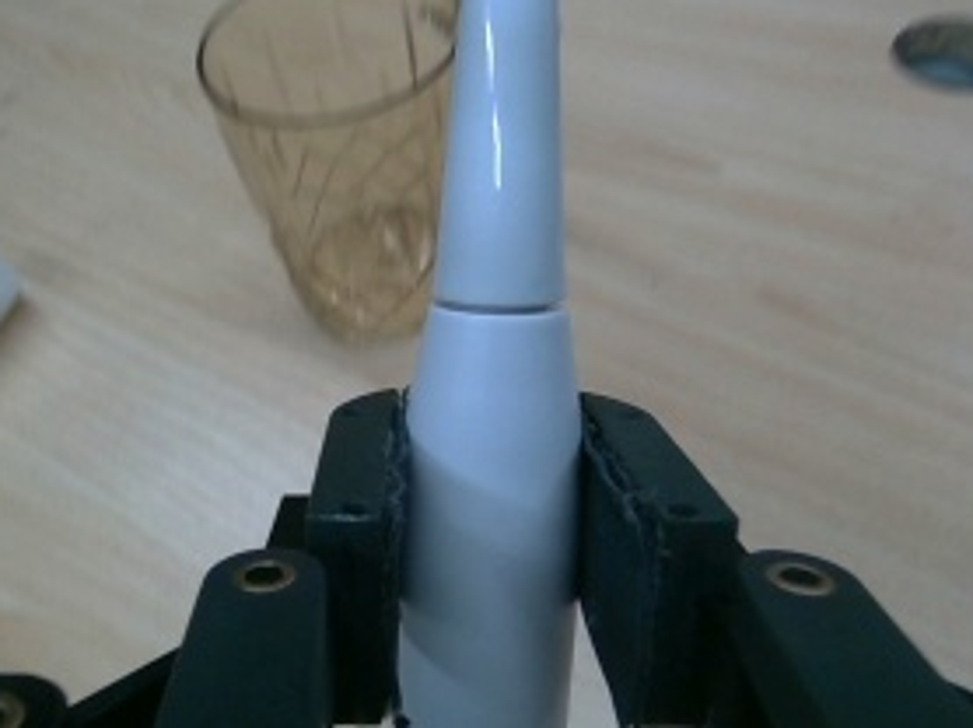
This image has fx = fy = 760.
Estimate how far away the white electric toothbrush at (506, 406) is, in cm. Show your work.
True size ≈ 2.0 cm
Edge pixels: (407, 403), (575, 409)
Size in the image = sqrt((575 - 407)^2 + (409 - 403)^2) = 168 px
Distance from the camera = focal length * true size / size in the image = 760 * 2.0 / 168 = 9.0 cm
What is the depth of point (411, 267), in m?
0.247
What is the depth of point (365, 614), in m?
0.077
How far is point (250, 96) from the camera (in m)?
0.235
